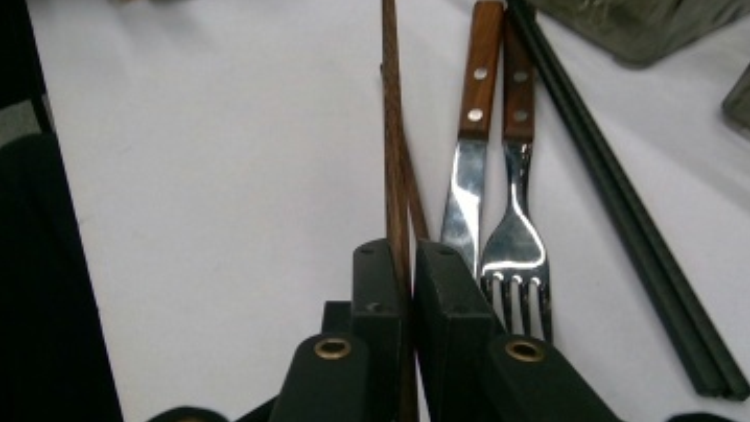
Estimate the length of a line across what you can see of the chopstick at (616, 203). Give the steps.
Actual span ~ 15.0 cm
Edge pixels: (537, 67), (729, 398)
Span in pixels = sqrt((729 - 537)**2 + (398 - 67)**2) = 383 px
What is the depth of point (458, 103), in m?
0.22
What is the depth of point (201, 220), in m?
0.20
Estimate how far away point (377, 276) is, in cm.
8.4
